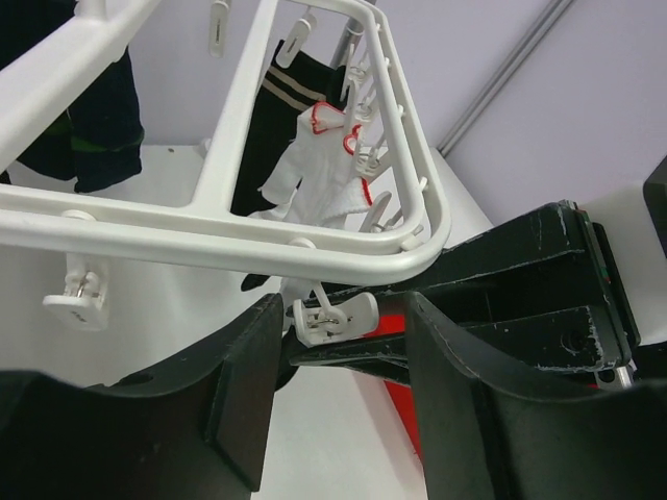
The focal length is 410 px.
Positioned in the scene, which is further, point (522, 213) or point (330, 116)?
point (522, 213)

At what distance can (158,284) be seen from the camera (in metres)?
0.56

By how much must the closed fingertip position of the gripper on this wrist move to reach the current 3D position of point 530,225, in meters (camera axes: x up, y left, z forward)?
(0.029, -0.075, 0.010)

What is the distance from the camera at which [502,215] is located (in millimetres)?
1015

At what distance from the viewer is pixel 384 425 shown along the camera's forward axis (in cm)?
58.3

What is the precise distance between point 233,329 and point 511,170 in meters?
1.01

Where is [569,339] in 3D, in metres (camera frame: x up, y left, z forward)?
(-0.031, -0.082, 0.143)

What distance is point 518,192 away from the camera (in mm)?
976

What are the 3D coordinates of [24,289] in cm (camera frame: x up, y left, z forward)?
(-4.6, 38.1, 48.7)

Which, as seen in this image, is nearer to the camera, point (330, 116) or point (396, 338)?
point (396, 338)

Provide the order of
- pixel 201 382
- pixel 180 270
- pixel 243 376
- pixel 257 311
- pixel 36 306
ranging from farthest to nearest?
pixel 180 270
pixel 36 306
pixel 257 311
pixel 243 376
pixel 201 382

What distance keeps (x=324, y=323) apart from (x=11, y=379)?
0.458ft

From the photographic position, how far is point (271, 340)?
0.416ft

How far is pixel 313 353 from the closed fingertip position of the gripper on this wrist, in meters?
0.04

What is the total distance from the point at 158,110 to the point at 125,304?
33.1 cm

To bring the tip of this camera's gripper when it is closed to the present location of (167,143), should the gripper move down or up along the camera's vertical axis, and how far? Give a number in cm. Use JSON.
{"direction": "up", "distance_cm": 21.1}

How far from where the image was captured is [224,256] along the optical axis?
13.0 cm

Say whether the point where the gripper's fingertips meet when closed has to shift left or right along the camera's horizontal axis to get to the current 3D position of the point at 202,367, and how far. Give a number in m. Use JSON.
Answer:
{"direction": "left", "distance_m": 0.028}

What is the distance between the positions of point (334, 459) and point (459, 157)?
0.85m

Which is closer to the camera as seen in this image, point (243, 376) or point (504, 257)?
point (243, 376)

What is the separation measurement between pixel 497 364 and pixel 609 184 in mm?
914

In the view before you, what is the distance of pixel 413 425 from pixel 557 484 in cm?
58.0

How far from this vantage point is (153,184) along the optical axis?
0.66m

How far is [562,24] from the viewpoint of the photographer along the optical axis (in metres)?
0.87

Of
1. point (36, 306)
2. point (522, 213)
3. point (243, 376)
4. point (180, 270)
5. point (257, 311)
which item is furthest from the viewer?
point (522, 213)

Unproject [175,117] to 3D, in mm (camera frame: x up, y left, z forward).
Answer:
(228, 278, 690)

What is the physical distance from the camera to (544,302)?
16.4 cm
